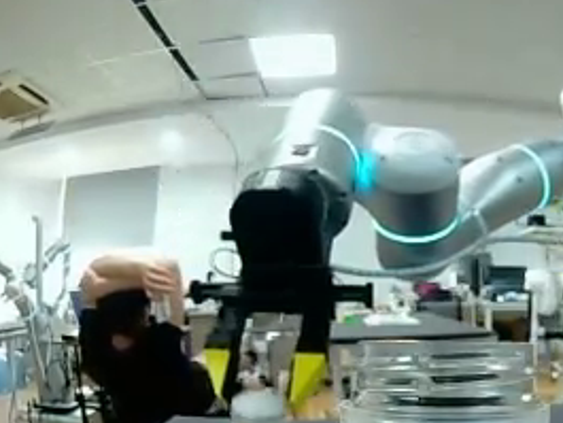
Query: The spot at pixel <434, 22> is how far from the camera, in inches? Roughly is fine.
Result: 87
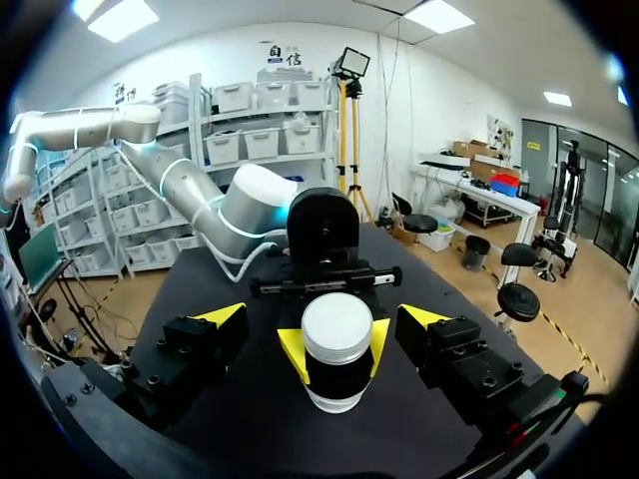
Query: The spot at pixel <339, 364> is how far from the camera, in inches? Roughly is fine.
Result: 4
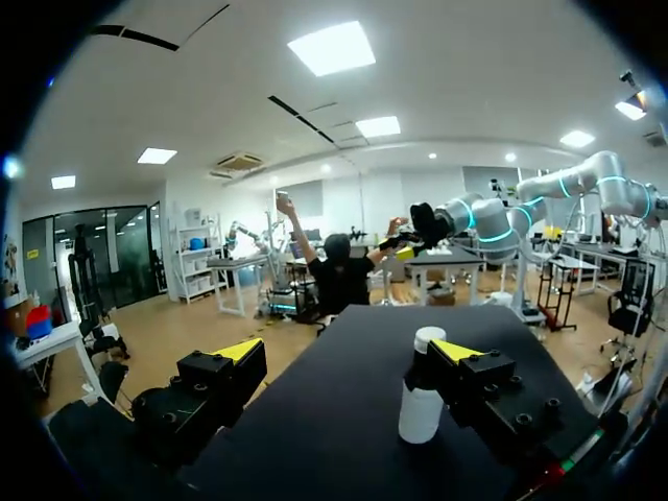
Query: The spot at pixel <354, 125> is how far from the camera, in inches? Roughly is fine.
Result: 94
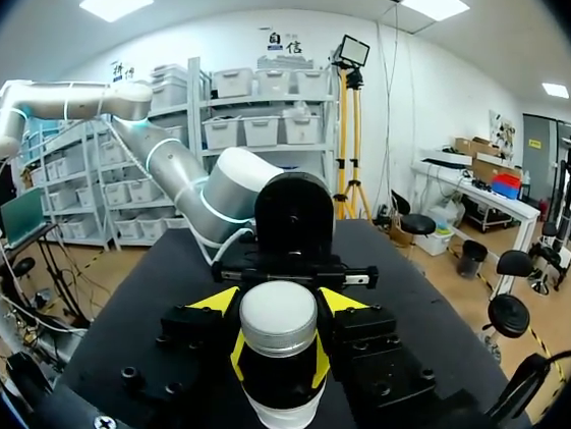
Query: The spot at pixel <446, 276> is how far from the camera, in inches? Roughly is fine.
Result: 56
